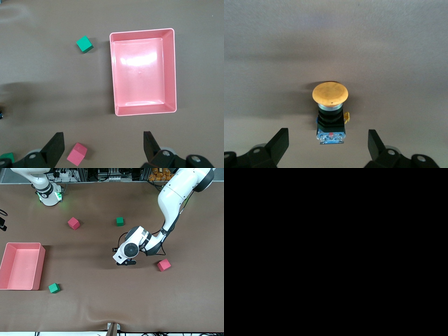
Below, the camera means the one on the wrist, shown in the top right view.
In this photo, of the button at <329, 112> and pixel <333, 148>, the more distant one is pixel <333, 148>.
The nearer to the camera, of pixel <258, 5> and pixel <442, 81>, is pixel <258, 5>.
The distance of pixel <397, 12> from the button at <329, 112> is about 12.0 centimetres.
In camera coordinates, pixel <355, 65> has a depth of 15.3 centimetres.
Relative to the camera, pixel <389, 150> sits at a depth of 10.7 centimetres.
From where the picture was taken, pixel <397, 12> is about 12.7 centimetres away.
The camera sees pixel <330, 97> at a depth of 13.9 centimetres.
